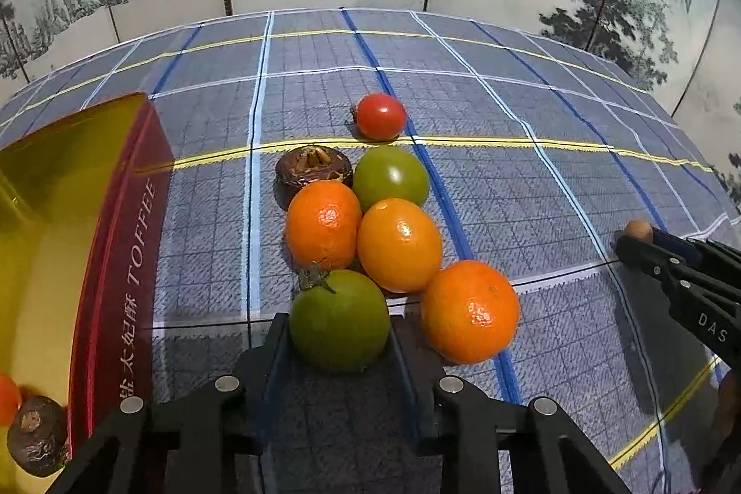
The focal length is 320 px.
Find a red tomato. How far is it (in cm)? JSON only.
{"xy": [379, 116], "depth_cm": 17.9}
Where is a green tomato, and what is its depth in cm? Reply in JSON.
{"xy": [339, 320], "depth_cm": 9.6}
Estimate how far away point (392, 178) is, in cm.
13.8
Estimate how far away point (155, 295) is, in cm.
13.5
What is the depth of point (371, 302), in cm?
10.1
